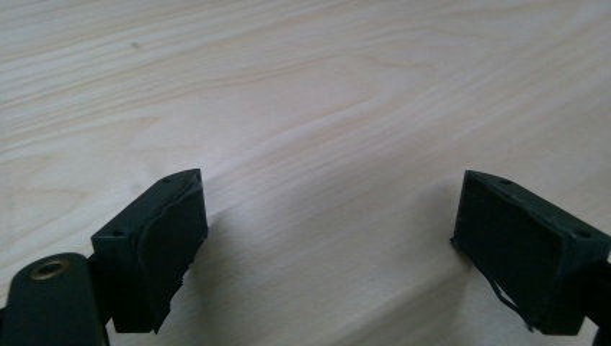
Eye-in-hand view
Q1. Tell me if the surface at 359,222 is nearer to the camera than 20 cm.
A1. Yes.

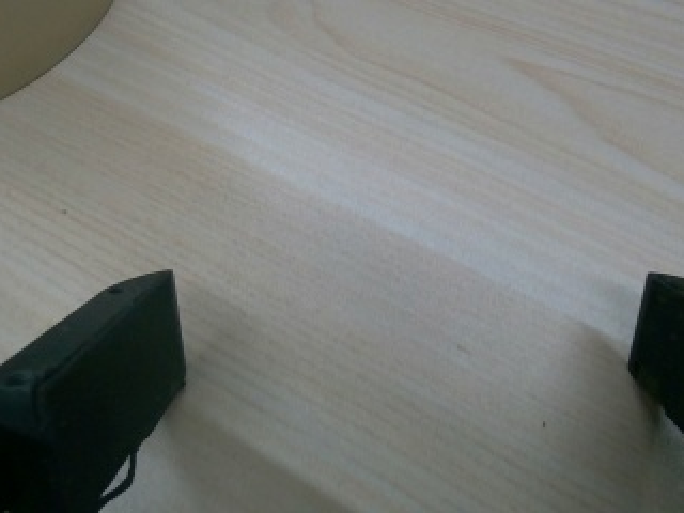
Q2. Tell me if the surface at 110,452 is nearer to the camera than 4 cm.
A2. No.

